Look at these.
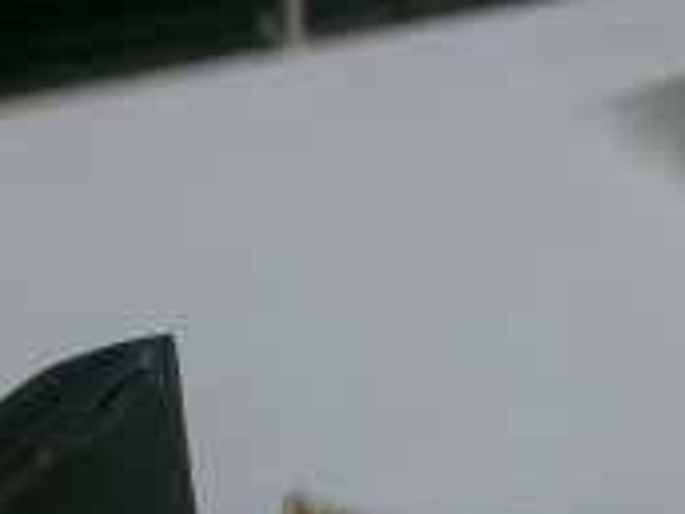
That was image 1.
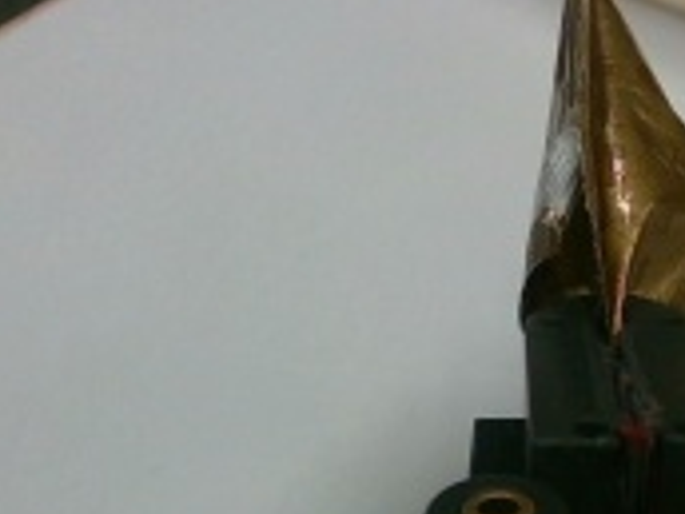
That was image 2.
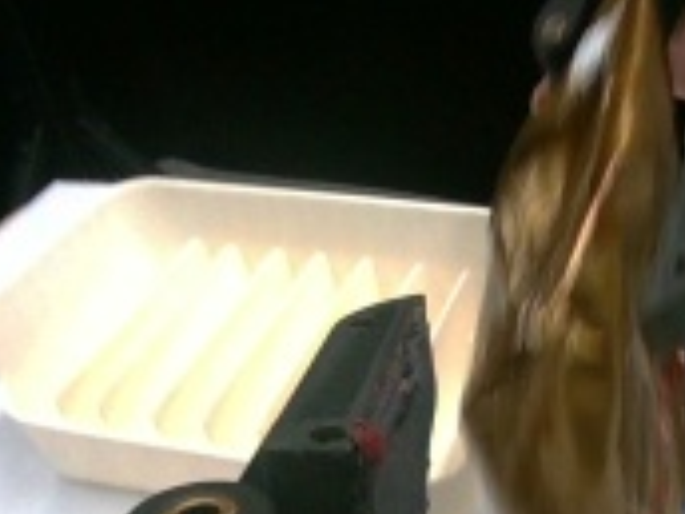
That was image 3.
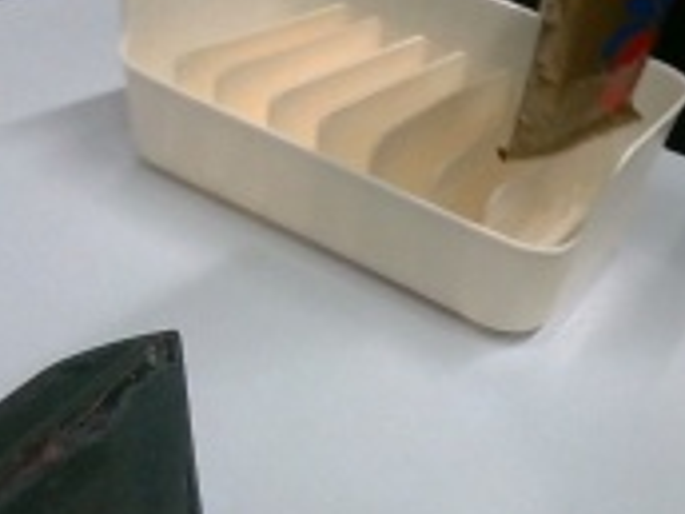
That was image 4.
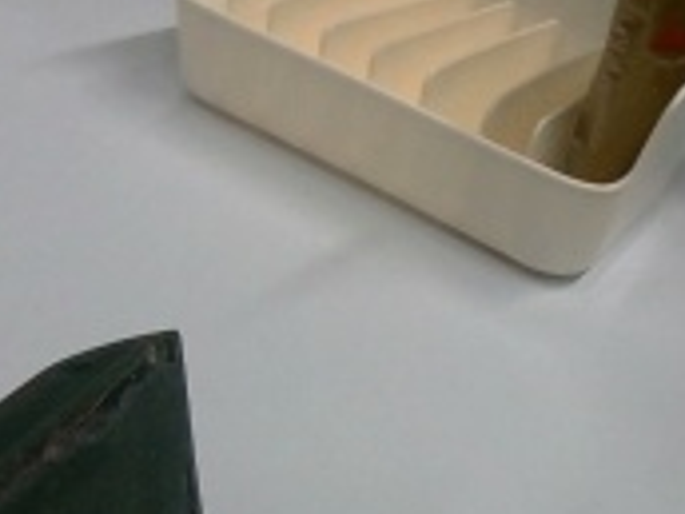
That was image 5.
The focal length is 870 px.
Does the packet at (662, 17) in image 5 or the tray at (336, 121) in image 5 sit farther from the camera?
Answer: the tray
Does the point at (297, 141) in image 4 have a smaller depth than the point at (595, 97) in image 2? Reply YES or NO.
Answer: NO
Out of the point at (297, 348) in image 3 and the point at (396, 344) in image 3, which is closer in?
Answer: the point at (396, 344) in image 3
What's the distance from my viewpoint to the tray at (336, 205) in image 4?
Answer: about 14.6 inches
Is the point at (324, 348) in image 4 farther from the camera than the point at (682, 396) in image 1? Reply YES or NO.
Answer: YES
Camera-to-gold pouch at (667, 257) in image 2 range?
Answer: about 4.7 inches
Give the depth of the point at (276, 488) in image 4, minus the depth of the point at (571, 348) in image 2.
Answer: 7.2 inches
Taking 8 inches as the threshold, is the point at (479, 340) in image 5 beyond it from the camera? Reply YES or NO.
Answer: YES
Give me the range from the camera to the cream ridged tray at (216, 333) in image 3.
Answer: about 16.7 inches
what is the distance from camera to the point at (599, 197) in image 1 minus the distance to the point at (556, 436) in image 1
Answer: about 4.8 inches
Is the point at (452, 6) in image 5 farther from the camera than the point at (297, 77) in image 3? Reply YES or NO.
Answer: NO
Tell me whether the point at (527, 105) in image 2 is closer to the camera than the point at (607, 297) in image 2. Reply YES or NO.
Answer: NO
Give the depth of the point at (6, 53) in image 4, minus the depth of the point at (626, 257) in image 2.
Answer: 15.9 inches
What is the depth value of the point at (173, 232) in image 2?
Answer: about 13.4 inches
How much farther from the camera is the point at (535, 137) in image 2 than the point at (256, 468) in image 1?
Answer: 2.5 inches
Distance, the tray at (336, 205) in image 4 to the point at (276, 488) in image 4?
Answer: about 5.2 inches
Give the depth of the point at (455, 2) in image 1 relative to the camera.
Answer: about 92.0 inches
